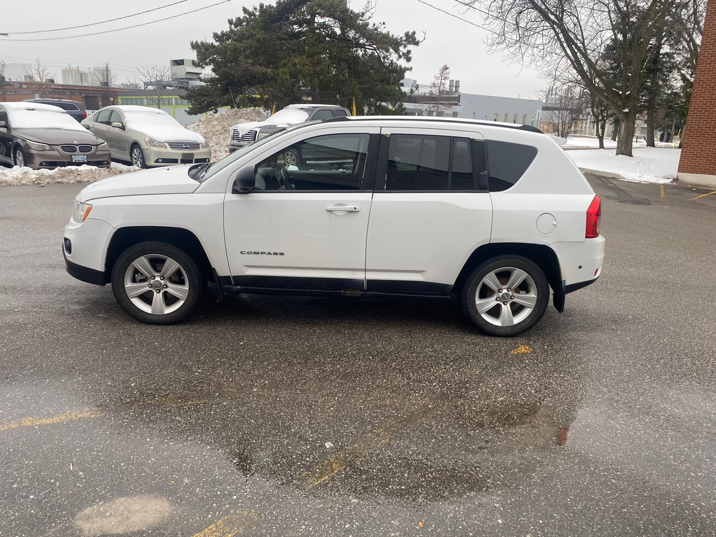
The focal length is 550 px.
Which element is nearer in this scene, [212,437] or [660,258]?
[212,437]

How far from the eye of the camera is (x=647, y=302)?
607 centimetres

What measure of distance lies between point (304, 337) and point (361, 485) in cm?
206

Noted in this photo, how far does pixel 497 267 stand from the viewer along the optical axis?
4758 mm

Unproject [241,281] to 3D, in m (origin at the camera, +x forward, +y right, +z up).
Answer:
(4.86, -1.03, -0.12)

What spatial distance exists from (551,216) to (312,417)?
8.62ft

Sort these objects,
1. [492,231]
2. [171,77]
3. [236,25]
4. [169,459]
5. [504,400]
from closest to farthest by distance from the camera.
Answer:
1. [169,459]
2. [504,400]
3. [492,231]
4. [236,25]
5. [171,77]

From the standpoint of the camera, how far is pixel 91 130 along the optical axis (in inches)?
675

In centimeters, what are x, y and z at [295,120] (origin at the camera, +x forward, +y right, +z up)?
(1783, -204, 482)

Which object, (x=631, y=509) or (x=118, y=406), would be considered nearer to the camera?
(x=631, y=509)

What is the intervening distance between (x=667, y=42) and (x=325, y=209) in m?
29.8

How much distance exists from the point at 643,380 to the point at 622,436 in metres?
0.97

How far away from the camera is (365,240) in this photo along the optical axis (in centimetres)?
470

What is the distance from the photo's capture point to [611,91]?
84.4ft

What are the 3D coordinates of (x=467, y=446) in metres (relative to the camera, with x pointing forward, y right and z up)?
(3.29, 0.65, -1.07)

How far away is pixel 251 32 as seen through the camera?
30297 millimetres

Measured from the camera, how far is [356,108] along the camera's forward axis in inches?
1248

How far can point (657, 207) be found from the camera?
13609 mm

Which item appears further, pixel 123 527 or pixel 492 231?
pixel 492 231

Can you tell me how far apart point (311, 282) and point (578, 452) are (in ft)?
8.25

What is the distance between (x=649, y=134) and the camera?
1580 inches

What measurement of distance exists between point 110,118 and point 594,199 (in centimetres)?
1555

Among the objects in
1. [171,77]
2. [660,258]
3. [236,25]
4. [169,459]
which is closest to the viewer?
[169,459]
